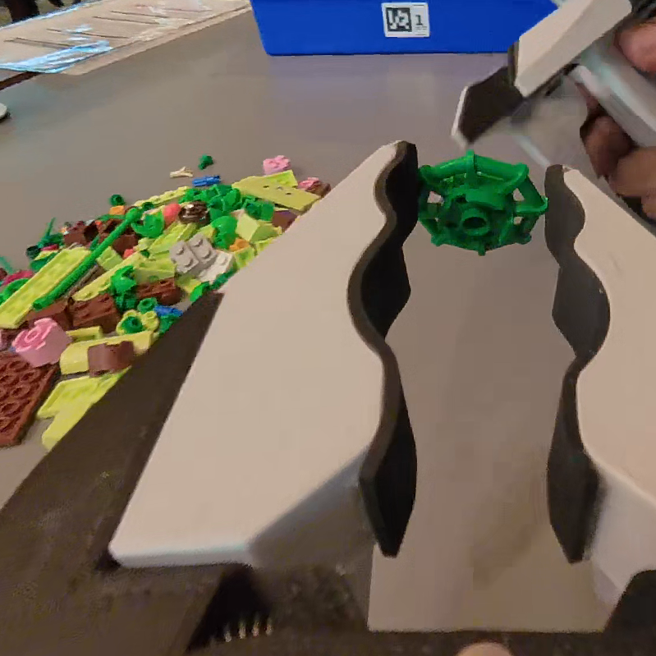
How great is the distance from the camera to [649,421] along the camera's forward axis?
72 millimetres

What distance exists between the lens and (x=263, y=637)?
0.059 metres

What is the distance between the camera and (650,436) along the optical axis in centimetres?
7.0

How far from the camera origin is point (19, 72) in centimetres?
64.5

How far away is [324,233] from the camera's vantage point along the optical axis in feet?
0.358

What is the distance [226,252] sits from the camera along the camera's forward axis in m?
0.328

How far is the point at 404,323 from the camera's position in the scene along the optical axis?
28.5 cm

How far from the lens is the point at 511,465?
0.714ft

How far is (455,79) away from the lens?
51.6cm
